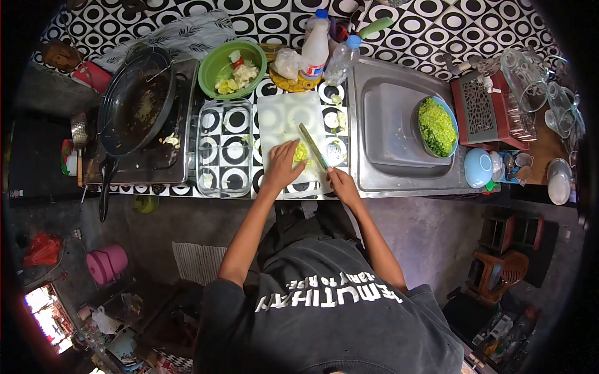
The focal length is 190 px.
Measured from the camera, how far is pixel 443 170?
0.626 m

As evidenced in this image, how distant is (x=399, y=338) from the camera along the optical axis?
14.0 cm

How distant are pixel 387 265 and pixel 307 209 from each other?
0.986 m

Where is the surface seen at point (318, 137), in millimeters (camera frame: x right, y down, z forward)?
(61, -133, 580)

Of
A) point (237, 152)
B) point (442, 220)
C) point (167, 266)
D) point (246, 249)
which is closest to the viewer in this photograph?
point (246, 249)

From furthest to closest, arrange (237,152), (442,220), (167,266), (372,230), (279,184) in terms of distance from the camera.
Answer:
(442,220) > (167,266) > (237,152) > (279,184) > (372,230)

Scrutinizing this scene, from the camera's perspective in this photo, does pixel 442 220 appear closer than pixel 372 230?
No

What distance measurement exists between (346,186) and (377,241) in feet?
0.530

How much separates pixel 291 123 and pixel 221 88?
23.7 centimetres

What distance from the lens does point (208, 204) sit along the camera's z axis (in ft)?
4.446

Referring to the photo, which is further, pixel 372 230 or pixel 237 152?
pixel 237 152

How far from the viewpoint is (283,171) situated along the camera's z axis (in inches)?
19.94

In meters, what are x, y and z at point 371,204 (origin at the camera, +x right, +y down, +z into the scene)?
(0.581, 0.187, 1.439)

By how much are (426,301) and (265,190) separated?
444 mm

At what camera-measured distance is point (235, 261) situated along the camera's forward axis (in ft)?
1.184

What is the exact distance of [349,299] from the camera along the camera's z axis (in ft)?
0.714

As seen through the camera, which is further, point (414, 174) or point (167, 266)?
point (167, 266)

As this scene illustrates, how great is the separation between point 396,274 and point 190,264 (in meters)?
1.579

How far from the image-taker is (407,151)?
22.36 inches

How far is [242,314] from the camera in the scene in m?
0.246

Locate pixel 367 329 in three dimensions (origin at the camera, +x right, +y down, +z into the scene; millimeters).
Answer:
(81, 174, 164)

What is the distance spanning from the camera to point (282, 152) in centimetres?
52.3

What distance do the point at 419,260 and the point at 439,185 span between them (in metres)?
1.340
